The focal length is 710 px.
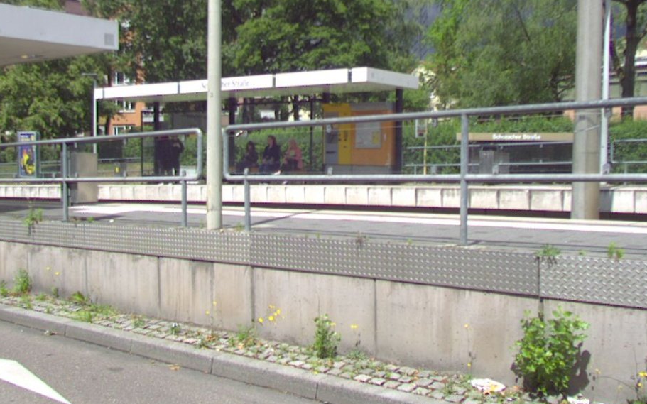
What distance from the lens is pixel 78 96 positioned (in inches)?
1622

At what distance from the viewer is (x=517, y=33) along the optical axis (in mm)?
39848

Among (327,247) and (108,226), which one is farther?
(108,226)

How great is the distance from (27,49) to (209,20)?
5.16m

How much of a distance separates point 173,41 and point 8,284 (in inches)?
1753

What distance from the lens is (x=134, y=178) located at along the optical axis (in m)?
6.84

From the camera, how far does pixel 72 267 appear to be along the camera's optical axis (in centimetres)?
744

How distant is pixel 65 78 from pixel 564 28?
2887 centimetres

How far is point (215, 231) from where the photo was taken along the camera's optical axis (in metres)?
6.17

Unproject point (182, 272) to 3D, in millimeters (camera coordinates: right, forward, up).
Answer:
(-1274, 6317, -613)

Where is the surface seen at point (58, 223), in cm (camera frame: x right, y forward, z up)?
(-297, 774, -23)

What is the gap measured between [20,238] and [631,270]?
6.57m

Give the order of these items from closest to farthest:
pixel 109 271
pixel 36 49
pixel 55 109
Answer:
1. pixel 109 271
2. pixel 36 49
3. pixel 55 109

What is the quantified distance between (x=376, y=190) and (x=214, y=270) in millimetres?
9665

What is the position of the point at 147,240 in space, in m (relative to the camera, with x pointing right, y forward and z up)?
(-1.68, 6.64, -0.35)

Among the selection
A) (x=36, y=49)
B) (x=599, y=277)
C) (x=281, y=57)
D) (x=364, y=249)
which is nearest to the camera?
(x=599, y=277)

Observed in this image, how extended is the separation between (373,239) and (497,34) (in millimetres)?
37358

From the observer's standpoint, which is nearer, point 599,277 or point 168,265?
point 599,277

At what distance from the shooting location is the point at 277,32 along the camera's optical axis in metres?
38.8

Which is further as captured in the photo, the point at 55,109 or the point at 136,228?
the point at 55,109

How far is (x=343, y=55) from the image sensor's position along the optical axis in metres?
38.6

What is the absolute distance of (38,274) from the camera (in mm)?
7795

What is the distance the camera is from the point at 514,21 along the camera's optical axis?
3707cm
